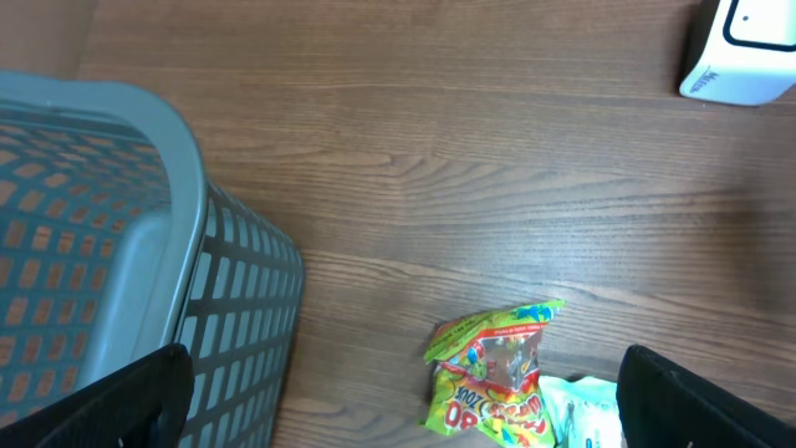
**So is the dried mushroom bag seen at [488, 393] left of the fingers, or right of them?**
Right

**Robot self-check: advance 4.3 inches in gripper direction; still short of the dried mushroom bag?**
Yes

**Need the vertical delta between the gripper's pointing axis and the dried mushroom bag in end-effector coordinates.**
9 inches down

